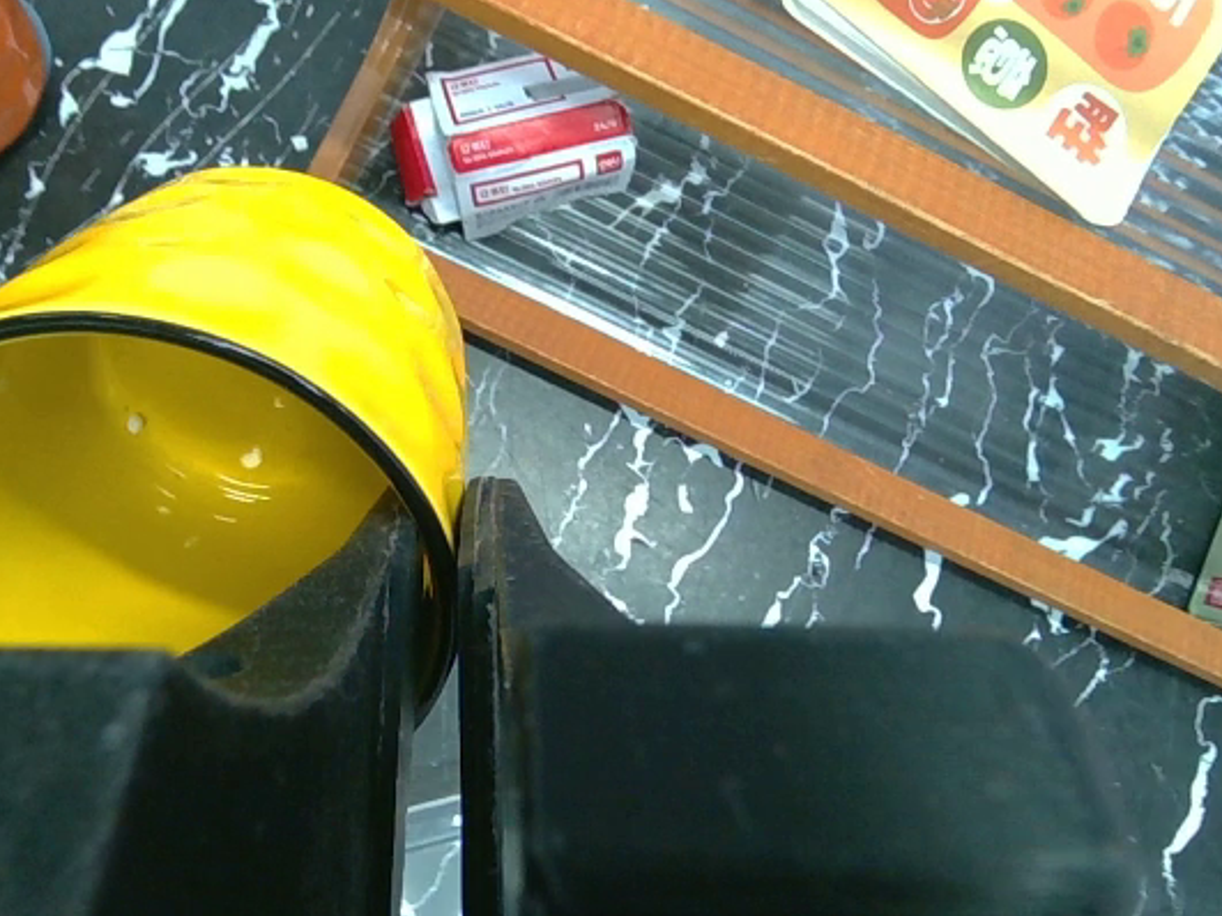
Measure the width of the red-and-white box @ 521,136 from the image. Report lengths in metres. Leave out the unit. 0.060
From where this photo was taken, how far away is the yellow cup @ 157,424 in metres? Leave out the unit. 0.175
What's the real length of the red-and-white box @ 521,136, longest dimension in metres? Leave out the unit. 0.088
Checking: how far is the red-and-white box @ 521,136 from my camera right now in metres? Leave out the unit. 0.331
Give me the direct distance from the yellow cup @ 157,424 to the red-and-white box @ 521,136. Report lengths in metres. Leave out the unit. 0.199
